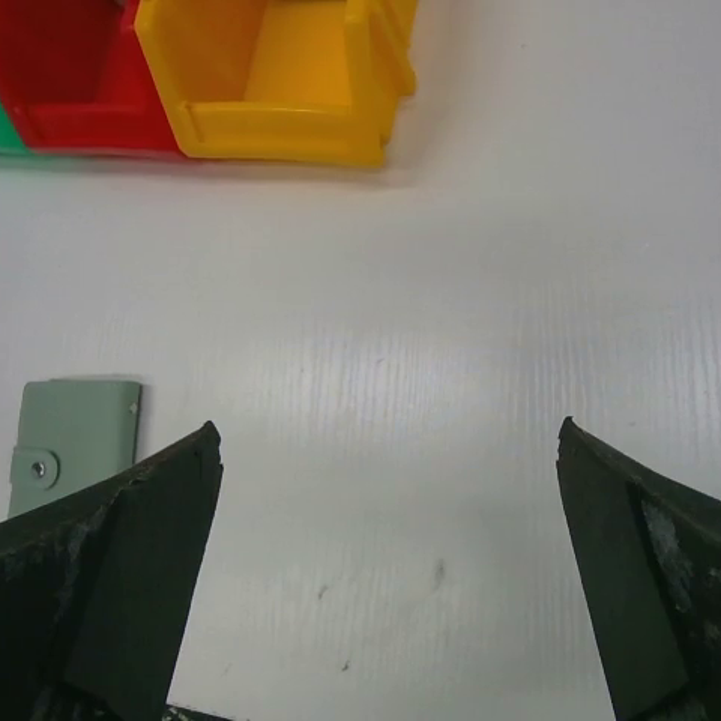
Left or right of the gripper: the red bin seen at <62, 60>?
A. right
B. left
B
Left or right of the gripper: the yellow bin seen at <262, 78>?
A. left
B. right
A
Along the gripper's axis, how far is the red bin seen at <62, 60> ahead of the jaws?
A. 44.7 centimeters
B. 20.5 centimeters
C. 13.8 centimeters
D. 30.3 centimeters
D
